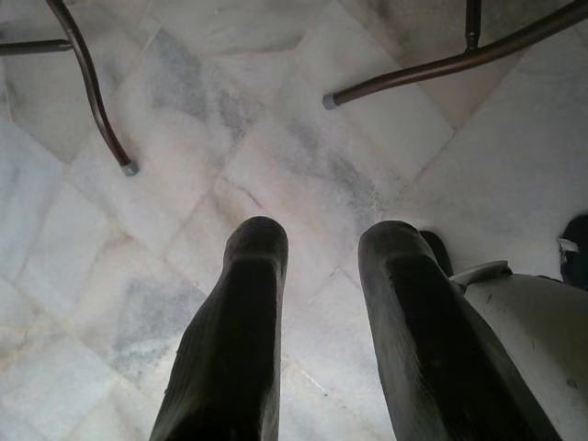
| measured depth of the point at (485, 326) | 6.9 centimeters. |
| the point at (445, 217) or the point at (135, 267) farther away | The point at (135, 267). |
| closer to viewer the point at (62, 144) vs the point at (356, 121) | The point at (356, 121). |
| Distance (the point at (401, 107), the point at (356, 121)) | 7.5 centimeters. |
| depth reading for the point at (401, 107) | 60.2 centimeters. |
| real distance the point at (135, 267) to the point at (130, 62) | 37.9 centimeters. |
